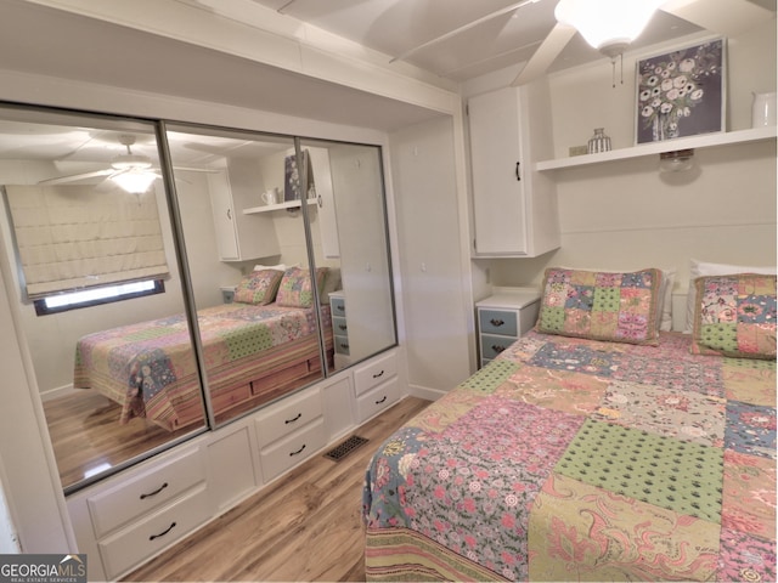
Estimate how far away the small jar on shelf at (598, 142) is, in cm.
267.2
